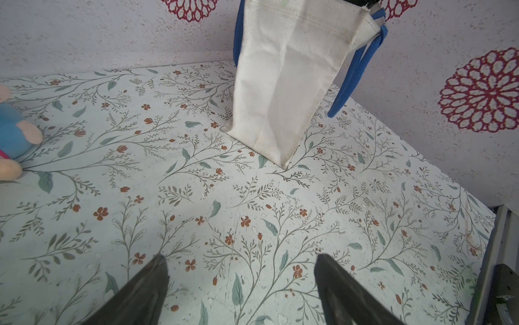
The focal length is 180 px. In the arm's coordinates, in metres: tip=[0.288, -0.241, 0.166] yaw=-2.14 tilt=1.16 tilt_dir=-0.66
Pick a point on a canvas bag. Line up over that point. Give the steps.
Canvas bag: pixel (300, 35)
Going straight down, the gripper lands at: (219, 294)
Gap right in the picture ≈ 0.060 m
Gap up in the picture ≈ 0.235 m
Picture right, in the arm's axes = (cos(yaw), sin(yaw)) = (cos(-2.14), sin(-2.14)) = (-0.539, -0.842)
Picture up, in the arm's axes = (-sin(yaw), cos(yaw)) = (0.842, -0.539)
Move = gap right · picture right + gap up · picture up = 0.060 · (-0.539, -0.842) + 0.235 · (0.842, -0.539) = (0.166, -0.177) m
Goal = tip + move = (0.288, -0.241) + (0.166, -0.177) = (0.454, -0.418) m
Length of the move = √(0.166² + (-0.177)²) = 0.243 m
Already lined up (within 0.02 m)? 0.243 ≥ 0.02, so no
